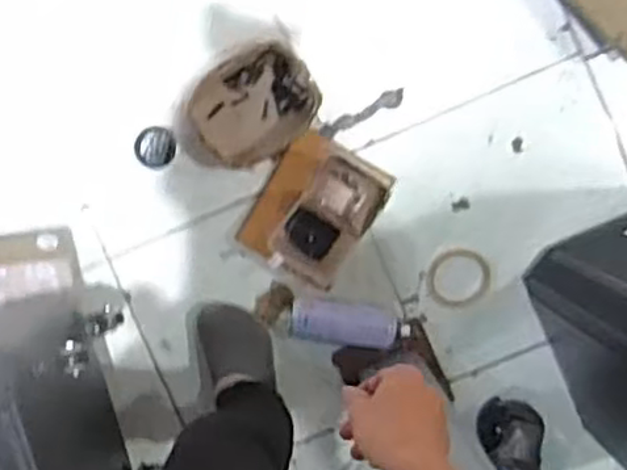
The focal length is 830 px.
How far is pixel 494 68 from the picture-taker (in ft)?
4.210

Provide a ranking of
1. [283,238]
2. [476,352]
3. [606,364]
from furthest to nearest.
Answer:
[476,352], [283,238], [606,364]

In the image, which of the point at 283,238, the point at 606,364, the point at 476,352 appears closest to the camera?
the point at 606,364

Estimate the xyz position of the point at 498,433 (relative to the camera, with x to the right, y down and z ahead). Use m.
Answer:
(0.279, 0.303, 1.334)

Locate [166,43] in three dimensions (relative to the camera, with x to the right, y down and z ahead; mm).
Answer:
(-226, -295, 1253)

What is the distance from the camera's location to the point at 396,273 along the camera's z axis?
1.322m

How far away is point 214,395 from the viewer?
4.186 ft

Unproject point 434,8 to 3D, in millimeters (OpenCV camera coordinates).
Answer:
(176, -334, 1244)

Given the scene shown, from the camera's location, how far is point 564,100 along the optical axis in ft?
4.246

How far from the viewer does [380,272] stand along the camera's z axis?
1.316m

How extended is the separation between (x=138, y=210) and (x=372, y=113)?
0.390 meters

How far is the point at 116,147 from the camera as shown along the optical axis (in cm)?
126.1

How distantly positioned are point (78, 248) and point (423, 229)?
1.772ft

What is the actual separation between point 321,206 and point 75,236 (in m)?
0.389

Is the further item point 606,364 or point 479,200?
point 479,200

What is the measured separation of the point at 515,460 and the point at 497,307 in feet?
0.747

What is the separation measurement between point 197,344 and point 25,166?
1.304 feet

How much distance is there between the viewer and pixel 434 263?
1.326m

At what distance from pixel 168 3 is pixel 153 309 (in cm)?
48.2

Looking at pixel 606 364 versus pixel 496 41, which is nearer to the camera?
pixel 606 364

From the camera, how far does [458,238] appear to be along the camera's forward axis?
1.324 meters

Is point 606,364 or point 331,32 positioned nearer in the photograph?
point 606,364

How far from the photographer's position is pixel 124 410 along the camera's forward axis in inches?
51.87
